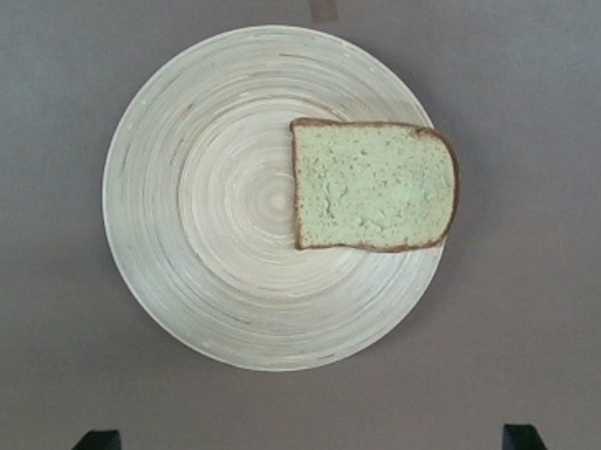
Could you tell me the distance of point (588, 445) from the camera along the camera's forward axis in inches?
23.90

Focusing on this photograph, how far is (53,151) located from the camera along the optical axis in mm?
608

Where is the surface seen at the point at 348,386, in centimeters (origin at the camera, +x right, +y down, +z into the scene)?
(4.7, 15.5, 62.2)

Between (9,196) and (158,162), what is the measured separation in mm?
152

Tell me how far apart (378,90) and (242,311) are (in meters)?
0.23

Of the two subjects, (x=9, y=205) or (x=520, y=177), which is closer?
(x=520, y=177)

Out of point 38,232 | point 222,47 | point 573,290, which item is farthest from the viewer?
point 38,232

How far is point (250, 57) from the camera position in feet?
1.79

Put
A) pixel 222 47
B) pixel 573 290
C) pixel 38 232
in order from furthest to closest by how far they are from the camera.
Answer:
pixel 38 232 → pixel 573 290 → pixel 222 47

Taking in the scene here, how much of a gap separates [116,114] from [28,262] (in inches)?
6.44

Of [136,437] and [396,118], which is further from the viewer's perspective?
[136,437]

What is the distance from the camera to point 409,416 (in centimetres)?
62.0

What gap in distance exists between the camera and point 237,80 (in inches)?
21.96

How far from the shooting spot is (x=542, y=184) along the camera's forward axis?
57.0 cm

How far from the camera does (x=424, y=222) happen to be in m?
0.53

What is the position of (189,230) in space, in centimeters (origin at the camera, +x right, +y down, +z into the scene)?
(-10.0, 0.5, 59.6)

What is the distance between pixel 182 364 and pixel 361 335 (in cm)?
18.1

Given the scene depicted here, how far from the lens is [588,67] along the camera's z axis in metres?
0.55

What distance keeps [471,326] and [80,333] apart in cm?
37.2

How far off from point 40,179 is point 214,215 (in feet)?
0.55

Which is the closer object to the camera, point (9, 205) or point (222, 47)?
point (222, 47)

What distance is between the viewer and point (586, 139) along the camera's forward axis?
55.7cm

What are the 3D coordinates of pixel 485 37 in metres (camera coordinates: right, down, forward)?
(0.165, -0.168, 0.553)
